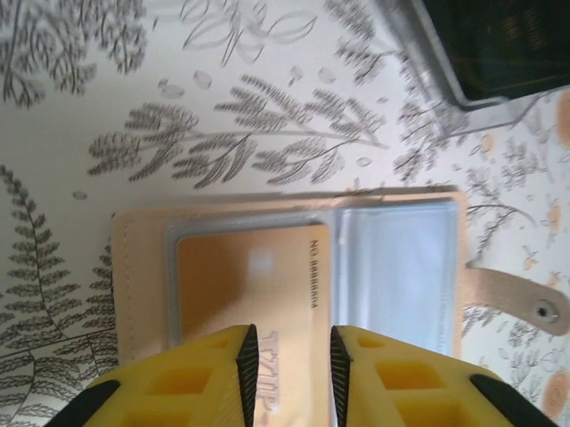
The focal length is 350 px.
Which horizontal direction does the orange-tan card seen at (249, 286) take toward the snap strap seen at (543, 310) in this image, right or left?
right
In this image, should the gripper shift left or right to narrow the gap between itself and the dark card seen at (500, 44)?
right
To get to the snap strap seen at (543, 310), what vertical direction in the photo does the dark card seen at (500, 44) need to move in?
down
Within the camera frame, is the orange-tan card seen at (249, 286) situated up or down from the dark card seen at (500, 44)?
down
